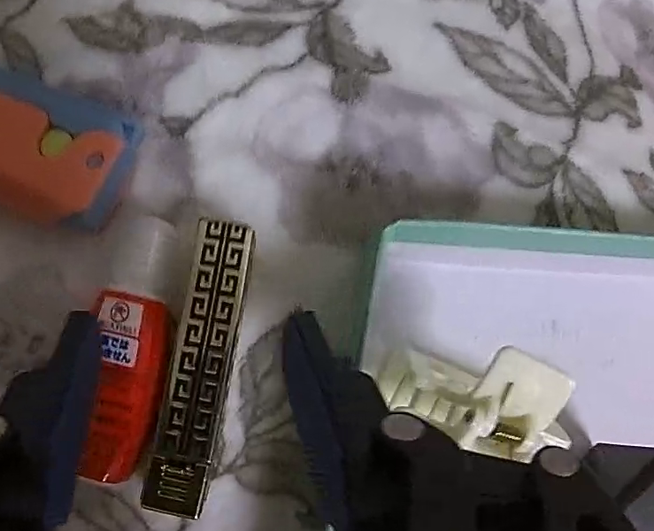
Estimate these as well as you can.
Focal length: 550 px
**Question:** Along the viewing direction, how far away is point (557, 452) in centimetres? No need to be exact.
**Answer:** 8

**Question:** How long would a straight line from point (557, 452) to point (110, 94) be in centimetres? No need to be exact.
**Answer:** 17

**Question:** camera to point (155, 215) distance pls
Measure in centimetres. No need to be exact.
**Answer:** 16

